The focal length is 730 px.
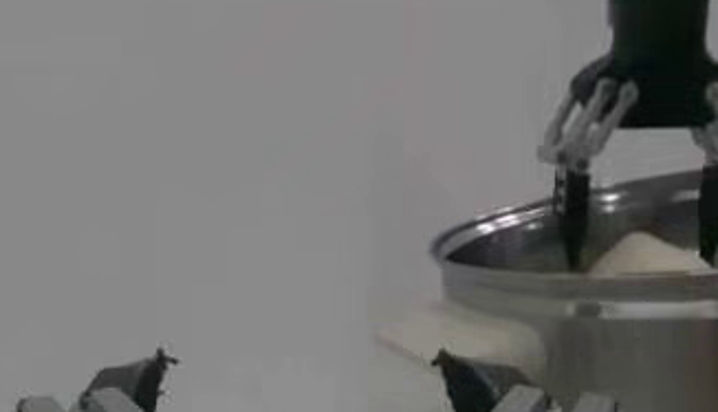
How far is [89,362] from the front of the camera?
64.7cm

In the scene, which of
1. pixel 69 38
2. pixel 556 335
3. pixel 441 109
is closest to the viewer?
pixel 556 335

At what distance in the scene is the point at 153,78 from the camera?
2.106 feet

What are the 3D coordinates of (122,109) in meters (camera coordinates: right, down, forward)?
(-0.216, -0.088, 0.637)

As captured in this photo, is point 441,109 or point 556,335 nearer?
point 556,335

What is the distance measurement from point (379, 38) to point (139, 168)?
258mm

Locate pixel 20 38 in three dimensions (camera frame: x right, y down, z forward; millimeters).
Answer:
(-300, -148, 607)

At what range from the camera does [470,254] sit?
1.424 ft

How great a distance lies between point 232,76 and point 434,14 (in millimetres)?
206

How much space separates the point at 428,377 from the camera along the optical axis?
738 mm

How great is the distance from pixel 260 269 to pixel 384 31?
25.5 cm

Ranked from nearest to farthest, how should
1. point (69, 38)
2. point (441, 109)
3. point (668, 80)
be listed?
point (668, 80) < point (69, 38) < point (441, 109)

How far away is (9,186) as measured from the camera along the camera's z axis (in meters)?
0.615

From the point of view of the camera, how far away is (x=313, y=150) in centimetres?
69.0

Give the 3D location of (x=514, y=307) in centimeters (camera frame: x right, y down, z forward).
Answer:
(6.2, 4.1, 30.6)

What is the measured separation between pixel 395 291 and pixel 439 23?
26.4cm

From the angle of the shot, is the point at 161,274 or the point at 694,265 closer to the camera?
the point at 694,265

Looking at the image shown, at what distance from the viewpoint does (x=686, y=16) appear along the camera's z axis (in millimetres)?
395

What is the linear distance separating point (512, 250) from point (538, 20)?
1.169 ft

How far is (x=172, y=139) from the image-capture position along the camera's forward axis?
2.139ft

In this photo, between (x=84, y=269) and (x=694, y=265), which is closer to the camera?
(x=694, y=265)

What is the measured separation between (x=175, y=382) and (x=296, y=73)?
31.2 cm

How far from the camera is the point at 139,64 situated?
638 mm
